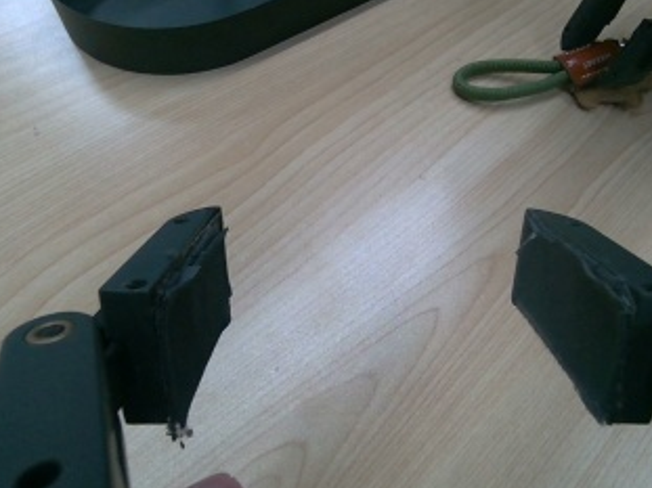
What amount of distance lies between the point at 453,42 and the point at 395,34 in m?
0.04

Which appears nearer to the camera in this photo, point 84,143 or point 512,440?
point 512,440

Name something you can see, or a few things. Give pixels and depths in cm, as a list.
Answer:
- strap [554,80]: 25.7 cm

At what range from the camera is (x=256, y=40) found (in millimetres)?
273

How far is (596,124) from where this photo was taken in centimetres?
25.3

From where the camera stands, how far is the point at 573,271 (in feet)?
0.27

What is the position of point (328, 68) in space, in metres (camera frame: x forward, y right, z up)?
(0.274, 0.001, 0.106)

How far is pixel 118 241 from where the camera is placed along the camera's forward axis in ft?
0.68

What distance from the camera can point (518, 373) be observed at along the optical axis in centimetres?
17.9

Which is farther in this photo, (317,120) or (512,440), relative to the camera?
(317,120)

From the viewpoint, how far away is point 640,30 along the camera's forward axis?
0.749ft

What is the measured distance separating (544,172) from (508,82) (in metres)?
0.07

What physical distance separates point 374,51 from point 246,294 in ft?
0.59

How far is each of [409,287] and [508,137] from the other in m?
0.11

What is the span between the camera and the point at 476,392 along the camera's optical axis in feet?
0.57

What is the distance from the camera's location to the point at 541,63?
0.868 ft

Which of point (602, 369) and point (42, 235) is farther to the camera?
point (42, 235)

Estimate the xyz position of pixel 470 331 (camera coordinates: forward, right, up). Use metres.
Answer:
(0.188, 0.060, -0.037)
